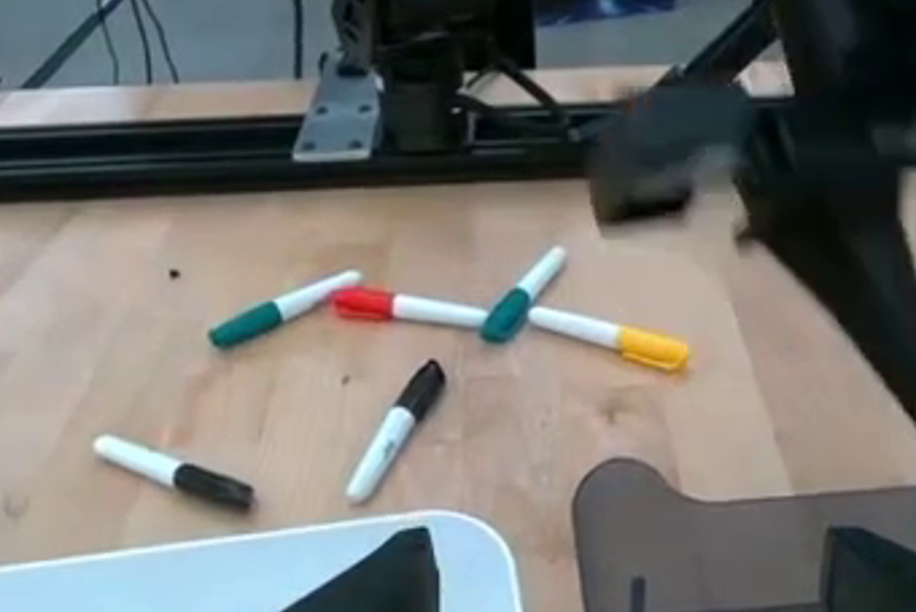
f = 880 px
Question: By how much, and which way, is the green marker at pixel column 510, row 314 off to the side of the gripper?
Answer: I need to move sideways to line up with the green marker at pixel column 510, row 314, and the move is 1.1 inches left.

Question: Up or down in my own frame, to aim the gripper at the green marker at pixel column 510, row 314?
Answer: In the tool frame, the vertical direction toward the green marker at pixel column 510, row 314 is down.

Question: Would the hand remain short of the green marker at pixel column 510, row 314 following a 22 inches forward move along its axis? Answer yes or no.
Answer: No.

